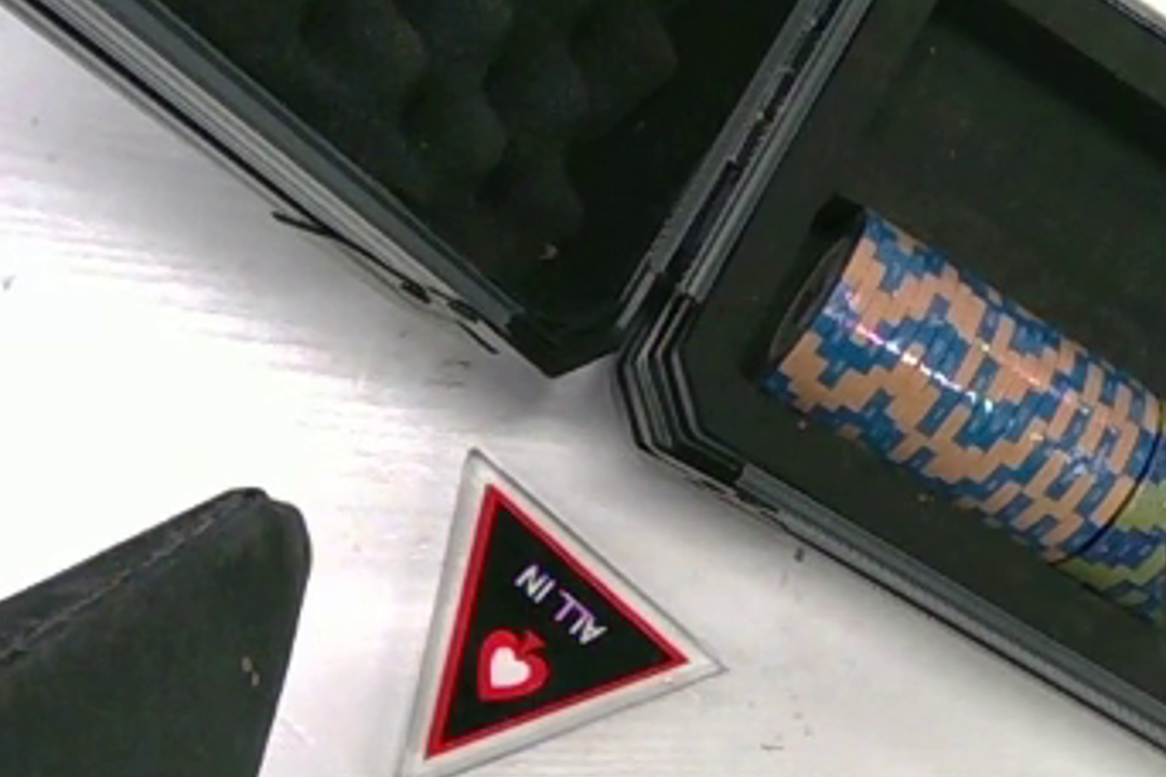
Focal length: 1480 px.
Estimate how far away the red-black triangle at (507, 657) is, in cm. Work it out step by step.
Real size ≈ 5.0 cm
Edge pixels: (420, 754), (587, 570)
Size in pixels = sqrt((587 - 420)^2 + (754 - 570)^2) = 248 px
Depth = focal length * real size / size in pixels = 1480 * 5.0 / 248 = 29.8 cm
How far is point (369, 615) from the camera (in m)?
0.300
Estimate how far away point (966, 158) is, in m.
0.301
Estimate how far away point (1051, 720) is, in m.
0.337
